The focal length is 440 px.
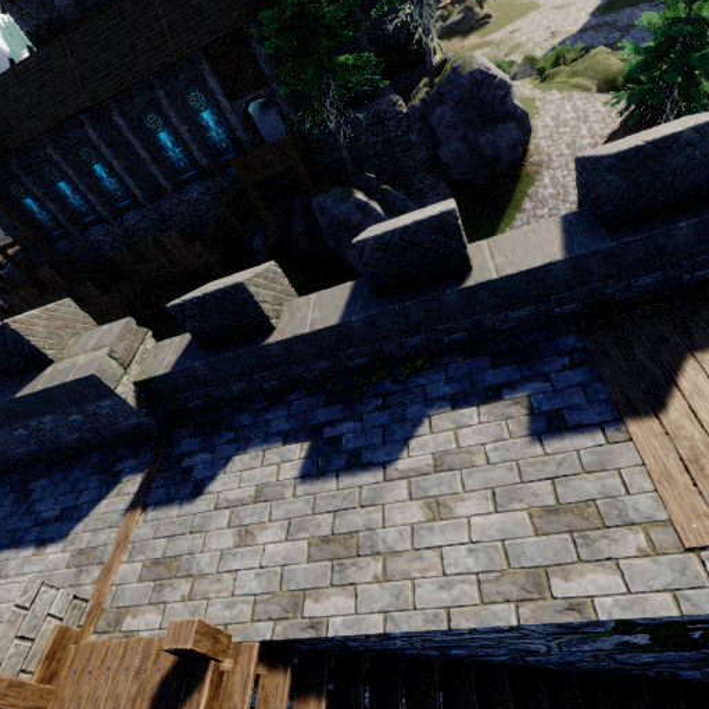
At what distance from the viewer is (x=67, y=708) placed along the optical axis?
197 inches

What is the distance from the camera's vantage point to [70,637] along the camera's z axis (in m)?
5.57

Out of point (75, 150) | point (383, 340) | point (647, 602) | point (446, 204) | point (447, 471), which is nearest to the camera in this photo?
point (647, 602)

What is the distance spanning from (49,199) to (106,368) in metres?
28.0

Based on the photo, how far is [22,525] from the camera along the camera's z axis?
7.70 metres

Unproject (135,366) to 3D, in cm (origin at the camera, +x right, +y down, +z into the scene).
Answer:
(-372, 20, 755)

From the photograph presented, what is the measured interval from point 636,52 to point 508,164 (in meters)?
6.99

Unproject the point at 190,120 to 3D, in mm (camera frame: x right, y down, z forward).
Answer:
(-9137, -13112, 24218)

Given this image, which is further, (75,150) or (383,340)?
(75,150)

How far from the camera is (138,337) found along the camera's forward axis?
7.75 meters

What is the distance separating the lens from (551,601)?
4.04 metres

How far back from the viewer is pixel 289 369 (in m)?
6.99

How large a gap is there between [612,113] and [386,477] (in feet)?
92.1

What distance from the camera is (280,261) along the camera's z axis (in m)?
28.4

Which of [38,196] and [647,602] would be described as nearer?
[647,602]

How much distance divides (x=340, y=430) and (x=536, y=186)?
22570mm

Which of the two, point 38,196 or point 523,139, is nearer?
point 523,139

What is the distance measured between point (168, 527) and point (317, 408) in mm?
2644

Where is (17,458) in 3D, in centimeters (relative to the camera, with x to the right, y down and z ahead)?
(-653, 200, 869)

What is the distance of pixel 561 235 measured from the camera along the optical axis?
18.5ft

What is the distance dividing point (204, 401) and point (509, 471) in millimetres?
5095

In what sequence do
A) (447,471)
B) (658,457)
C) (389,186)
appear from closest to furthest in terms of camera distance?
(658,457), (447,471), (389,186)

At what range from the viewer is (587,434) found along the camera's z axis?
489cm
